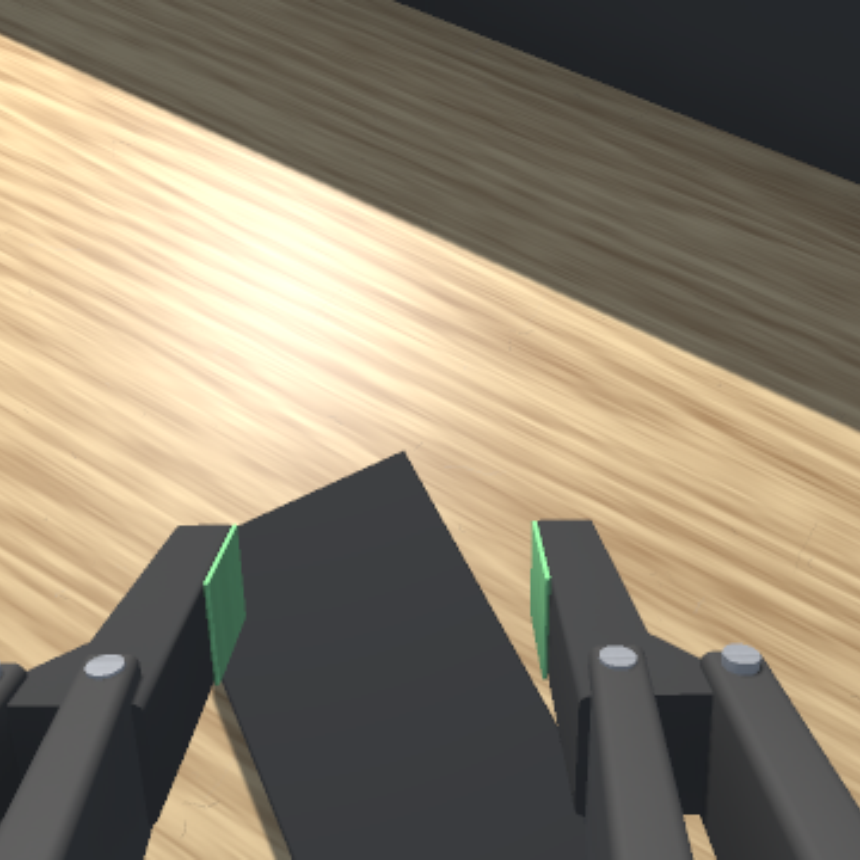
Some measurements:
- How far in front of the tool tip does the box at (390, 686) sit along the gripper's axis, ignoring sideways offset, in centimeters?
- about 5.7 cm
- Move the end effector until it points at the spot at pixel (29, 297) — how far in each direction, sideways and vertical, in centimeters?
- left: 14.2 cm, up: 1.0 cm
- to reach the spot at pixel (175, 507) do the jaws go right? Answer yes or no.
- no
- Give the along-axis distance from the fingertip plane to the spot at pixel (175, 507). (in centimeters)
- about 13.1 cm
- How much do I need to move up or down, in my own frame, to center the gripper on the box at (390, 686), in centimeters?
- down: 6.4 cm
